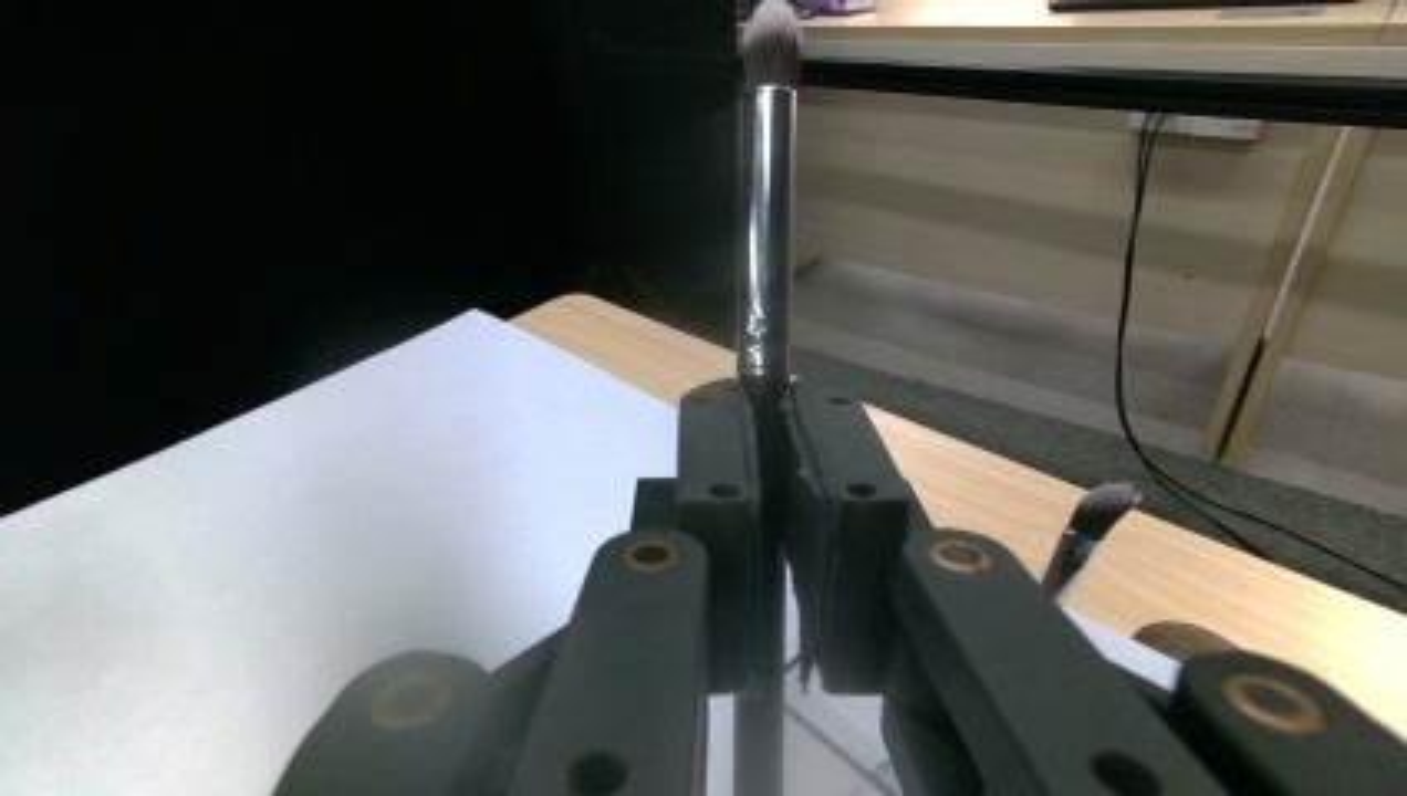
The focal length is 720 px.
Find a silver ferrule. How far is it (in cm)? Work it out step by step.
Pixel: (764, 293)
Edge pixels: (762, 382), (772, 87)
Size in the image = √((772 − 762)² + (382 − 87)²) = 295 px
Real size ≈ 3.6 cm
Depth = focal length × real size ÷ size in the image = 720 × 3.6 ÷ 295 = 8.8 cm
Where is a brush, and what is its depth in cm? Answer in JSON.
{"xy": [1110, 499], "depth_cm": 16.3}
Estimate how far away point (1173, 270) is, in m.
1.213
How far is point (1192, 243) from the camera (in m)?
1.172
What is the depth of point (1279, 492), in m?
1.290
